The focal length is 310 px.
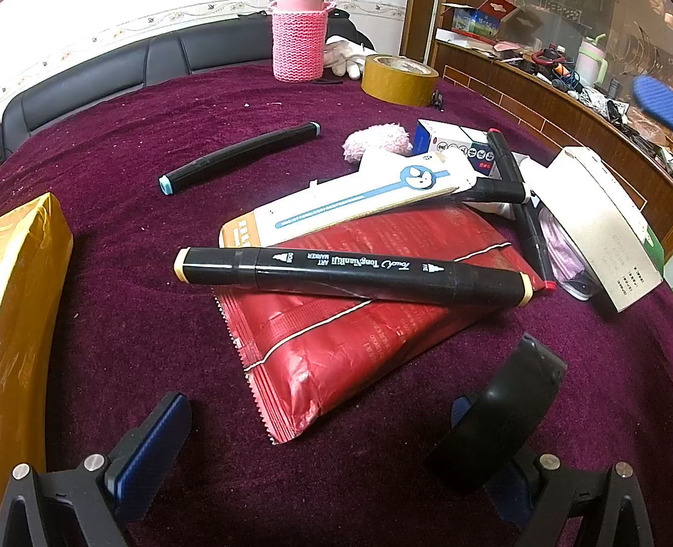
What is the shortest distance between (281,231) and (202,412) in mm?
93

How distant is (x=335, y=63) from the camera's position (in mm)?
438

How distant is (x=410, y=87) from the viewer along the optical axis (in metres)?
0.35

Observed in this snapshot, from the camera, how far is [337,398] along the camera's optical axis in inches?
4.00

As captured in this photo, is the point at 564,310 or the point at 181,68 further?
the point at 181,68

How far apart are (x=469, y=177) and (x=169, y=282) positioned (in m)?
0.18

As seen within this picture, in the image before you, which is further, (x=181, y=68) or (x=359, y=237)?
(x=181, y=68)

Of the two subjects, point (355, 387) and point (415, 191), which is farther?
point (415, 191)

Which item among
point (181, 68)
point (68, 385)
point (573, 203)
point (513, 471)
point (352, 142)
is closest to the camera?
point (513, 471)

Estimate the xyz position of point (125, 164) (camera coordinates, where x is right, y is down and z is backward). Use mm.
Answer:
(-195, -109, -227)

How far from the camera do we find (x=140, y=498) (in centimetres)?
5.5

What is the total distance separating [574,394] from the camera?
4.80 inches

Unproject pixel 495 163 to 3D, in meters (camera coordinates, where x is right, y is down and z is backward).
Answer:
(0.128, -0.091, -0.214)

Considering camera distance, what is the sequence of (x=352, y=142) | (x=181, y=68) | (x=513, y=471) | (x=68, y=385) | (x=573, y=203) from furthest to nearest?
(x=181, y=68) → (x=352, y=142) → (x=573, y=203) → (x=68, y=385) → (x=513, y=471)

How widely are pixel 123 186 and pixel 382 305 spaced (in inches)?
8.90

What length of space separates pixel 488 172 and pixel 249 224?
211 millimetres

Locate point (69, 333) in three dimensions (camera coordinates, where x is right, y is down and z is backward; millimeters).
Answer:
(-141, 27, -115)

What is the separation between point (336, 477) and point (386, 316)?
0.211ft

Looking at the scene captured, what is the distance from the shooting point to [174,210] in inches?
7.22

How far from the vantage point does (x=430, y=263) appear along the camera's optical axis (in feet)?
0.38

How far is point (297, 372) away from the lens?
102 millimetres

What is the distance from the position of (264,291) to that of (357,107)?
1.012ft

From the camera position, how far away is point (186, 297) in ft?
0.46
